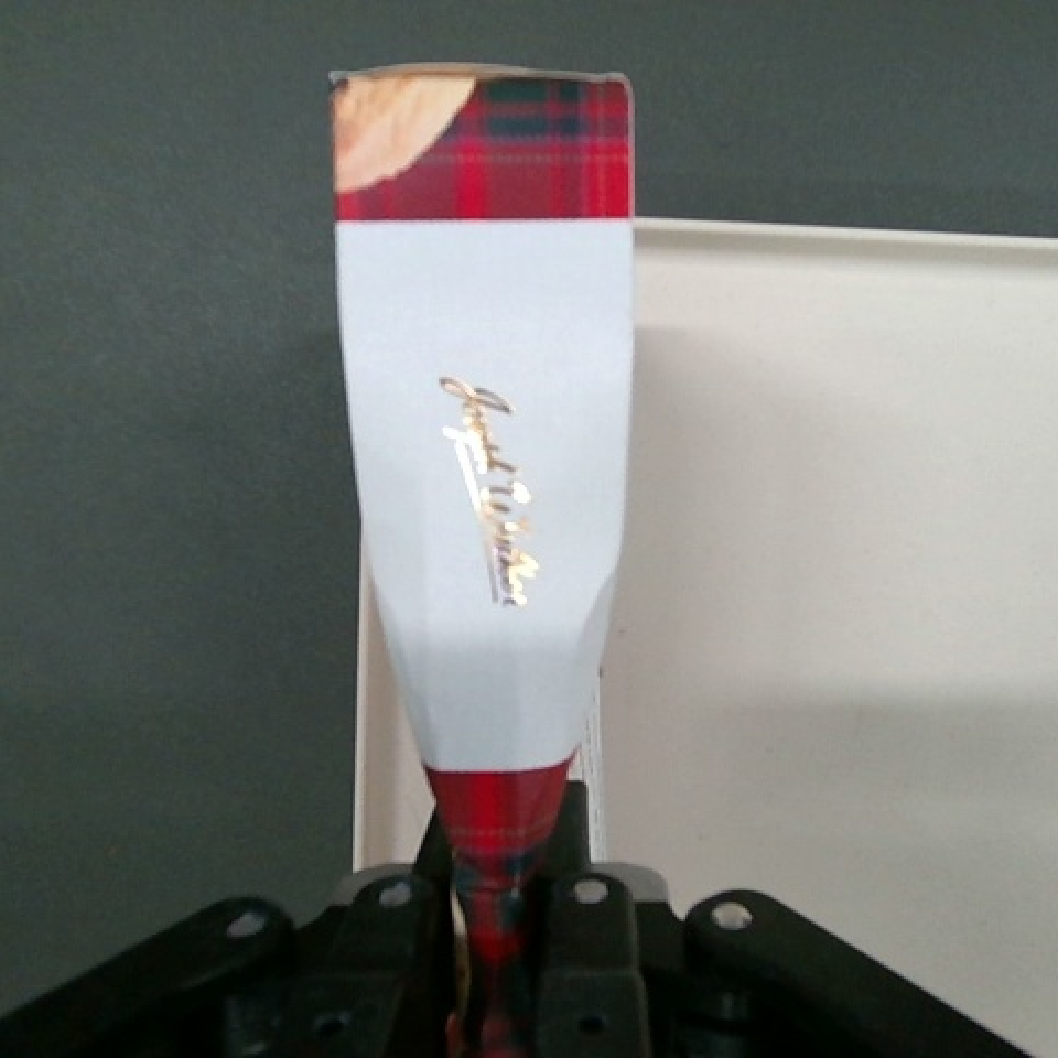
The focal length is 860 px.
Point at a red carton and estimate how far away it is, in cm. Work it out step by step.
Position in the image: (499, 441)
Edges: (367, 563), (618, 557)
Size in the image = √((618 − 367)² + (563 − 557)²) = 251 px
Real size ≈ 3.6 cm
Depth = focal length × real size ÷ size in the image = 860 × 3.6 ÷ 251 = 12.3 cm
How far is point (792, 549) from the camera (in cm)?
25.7
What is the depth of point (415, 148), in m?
0.116
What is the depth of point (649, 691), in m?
0.256
